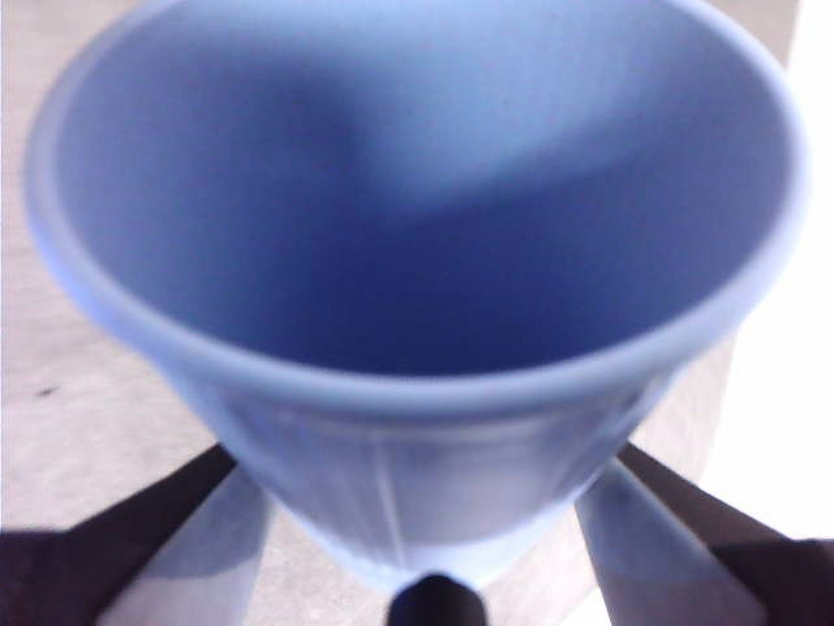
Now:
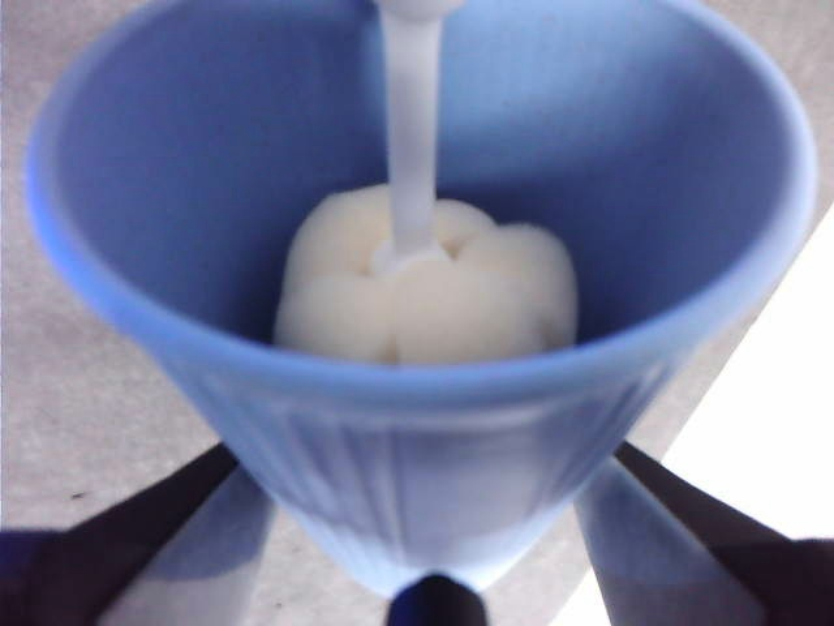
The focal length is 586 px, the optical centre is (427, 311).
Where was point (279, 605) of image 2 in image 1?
hidden
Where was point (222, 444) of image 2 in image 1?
on the gripper
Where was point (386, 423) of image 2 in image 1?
moved
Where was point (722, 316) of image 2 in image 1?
moved
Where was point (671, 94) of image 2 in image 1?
moved
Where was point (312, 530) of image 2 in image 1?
moved
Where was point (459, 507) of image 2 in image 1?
moved
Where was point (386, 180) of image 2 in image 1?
out of view
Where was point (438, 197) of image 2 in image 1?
out of view
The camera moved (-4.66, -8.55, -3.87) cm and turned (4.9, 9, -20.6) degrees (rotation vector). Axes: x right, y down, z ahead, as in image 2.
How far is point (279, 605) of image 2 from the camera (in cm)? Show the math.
Same point in image 1: hidden, so can't triangulate
Estimated depth ≈ 37.9 cm
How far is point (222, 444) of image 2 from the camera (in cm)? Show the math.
Same point in image 1: it moves with the camera, so can't triangulate
Estimated depth ≈ 10.8 cm
